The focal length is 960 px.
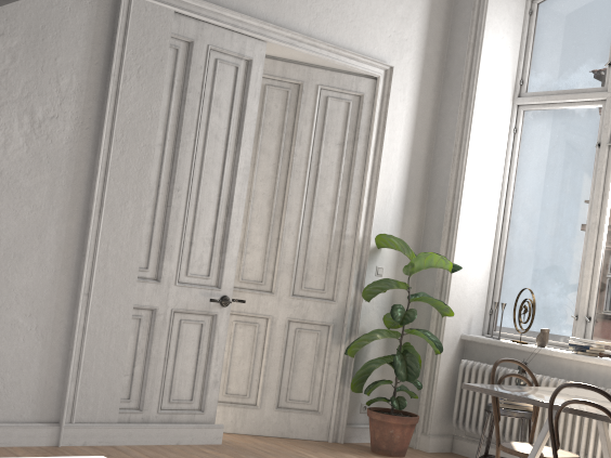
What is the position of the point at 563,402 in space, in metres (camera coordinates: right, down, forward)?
(1.23, 0.83, 4.58)

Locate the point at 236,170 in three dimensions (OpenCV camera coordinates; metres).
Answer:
(-0.47, -0.40, 6.62)

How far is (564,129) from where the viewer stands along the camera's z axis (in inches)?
297

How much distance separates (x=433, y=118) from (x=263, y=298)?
2.07 meters

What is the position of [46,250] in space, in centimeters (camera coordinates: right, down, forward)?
(-156, 13, 572)

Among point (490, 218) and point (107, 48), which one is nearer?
point (107, 48)

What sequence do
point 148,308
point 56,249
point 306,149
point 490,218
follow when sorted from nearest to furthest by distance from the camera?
point 56,249 → point 148,308 → point 306,149 → point 490,218

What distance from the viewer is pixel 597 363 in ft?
22.0

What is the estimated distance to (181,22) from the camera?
20.6 feet

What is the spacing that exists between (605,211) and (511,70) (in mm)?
1465

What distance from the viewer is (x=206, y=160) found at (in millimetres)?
6484

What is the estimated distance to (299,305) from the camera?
7.23 m

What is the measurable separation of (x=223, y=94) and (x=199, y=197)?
725mm

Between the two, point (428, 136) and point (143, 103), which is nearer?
point (143, 103)

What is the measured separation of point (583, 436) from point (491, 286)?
161 centimetres

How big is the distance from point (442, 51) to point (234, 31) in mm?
2061

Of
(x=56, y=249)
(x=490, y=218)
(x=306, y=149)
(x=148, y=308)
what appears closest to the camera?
(x=56, y=249)

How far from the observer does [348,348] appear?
23.7ft

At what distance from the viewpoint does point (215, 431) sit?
258 inches

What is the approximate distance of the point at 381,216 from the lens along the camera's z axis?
752cm

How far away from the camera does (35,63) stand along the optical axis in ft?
18.5

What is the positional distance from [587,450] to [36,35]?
4509 millimetres

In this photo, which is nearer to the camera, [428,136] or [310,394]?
[310,394]
